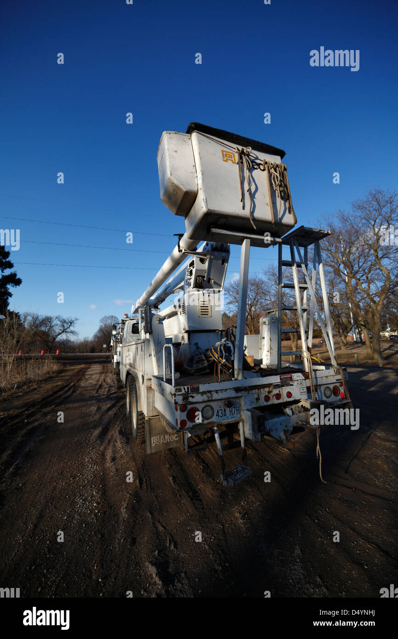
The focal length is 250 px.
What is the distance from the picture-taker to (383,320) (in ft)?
73.3

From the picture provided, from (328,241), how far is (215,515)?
748 inches

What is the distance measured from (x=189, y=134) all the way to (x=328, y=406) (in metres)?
4.22

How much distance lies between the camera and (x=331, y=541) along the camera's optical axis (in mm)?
2391

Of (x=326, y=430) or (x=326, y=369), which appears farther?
(x=326, y=430)

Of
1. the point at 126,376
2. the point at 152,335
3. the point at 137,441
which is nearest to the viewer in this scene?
the point at 152,335

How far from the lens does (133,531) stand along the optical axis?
2619 mm

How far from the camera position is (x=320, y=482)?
3.30 m

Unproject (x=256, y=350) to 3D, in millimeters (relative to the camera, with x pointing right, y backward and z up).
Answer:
(1124, -4867, -613)

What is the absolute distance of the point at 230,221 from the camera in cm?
319

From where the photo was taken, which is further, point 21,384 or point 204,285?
point 21,384

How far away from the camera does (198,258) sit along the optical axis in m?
4.82

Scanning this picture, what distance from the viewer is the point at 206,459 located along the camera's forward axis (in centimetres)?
407

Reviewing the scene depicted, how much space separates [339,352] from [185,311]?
69.4 ft

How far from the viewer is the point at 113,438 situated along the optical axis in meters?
5.05

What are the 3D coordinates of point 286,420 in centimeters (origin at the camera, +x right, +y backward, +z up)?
(108, -310, -125)

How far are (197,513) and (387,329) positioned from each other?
170 ft

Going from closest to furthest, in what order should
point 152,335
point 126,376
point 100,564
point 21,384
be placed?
point 100,564
point 152,335
point 126,376
point 21,384

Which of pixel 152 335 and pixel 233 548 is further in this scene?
pixel 152 335

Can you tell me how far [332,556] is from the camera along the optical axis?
7.27 feet

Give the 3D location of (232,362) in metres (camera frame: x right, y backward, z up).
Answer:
(0.50, -3.75, -0.65)

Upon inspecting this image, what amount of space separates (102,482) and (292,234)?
466 cm

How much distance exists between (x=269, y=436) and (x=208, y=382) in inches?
42.4
